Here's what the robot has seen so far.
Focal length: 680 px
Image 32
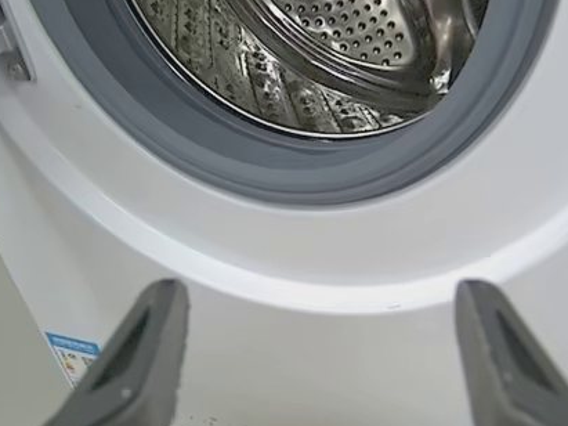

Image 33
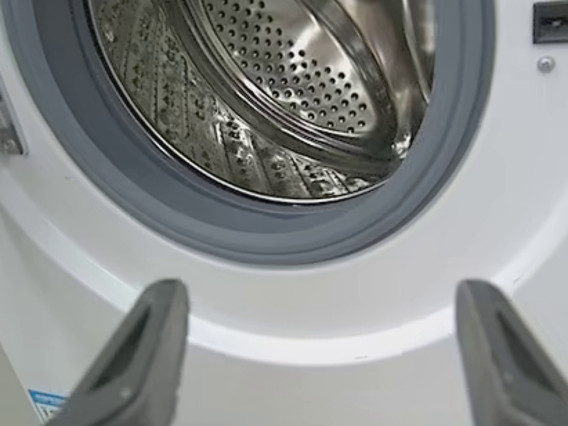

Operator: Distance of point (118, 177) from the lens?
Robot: 54.9 centimeters
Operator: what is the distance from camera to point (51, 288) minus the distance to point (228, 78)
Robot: -28.1 centimeters
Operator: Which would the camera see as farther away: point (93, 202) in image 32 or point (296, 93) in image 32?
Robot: point (296, 93) in image 32
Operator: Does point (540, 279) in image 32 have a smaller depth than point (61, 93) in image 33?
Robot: yes
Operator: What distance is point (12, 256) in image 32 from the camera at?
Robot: 62.9 centimeters
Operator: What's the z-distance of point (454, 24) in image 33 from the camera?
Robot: 38.5 centimeters
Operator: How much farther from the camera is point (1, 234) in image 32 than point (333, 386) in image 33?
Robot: 8.4 centimeters
